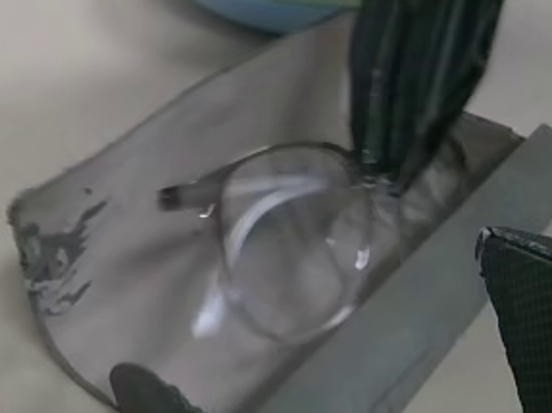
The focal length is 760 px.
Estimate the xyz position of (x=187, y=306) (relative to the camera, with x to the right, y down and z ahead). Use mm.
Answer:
(-25, 28, 211)

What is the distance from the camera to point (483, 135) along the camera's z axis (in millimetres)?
250

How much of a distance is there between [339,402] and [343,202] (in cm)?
7.7

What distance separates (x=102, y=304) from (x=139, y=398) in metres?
0.039

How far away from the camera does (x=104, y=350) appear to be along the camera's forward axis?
19.7 cm

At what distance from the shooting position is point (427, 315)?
7.78 inches

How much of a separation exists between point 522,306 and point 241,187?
141 mm

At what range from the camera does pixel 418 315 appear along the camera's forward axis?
196 mm

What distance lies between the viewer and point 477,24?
21.0cm

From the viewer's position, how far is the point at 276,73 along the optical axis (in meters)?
0.238

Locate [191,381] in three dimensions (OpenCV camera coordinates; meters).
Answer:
(-0.022, 0.045, 0.195)

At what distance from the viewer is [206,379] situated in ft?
0.646

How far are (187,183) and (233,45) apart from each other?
0.131 metres

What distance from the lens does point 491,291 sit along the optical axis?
0.108 meters

